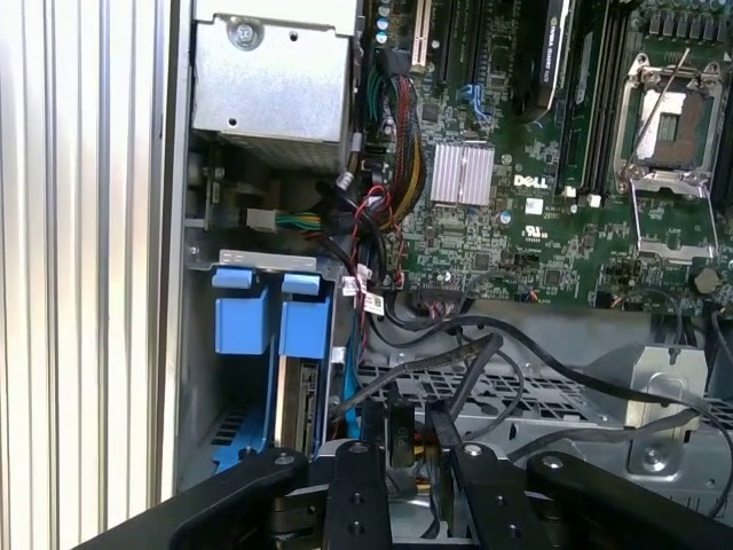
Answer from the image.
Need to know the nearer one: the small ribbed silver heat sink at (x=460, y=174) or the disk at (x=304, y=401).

the disk

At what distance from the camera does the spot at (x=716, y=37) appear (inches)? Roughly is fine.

13 in

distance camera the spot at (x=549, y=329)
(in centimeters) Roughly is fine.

37 cm

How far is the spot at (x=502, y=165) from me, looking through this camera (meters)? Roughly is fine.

0.34 m

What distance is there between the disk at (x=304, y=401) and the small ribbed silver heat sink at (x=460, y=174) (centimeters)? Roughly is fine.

20 cm

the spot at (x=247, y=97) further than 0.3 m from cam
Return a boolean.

false

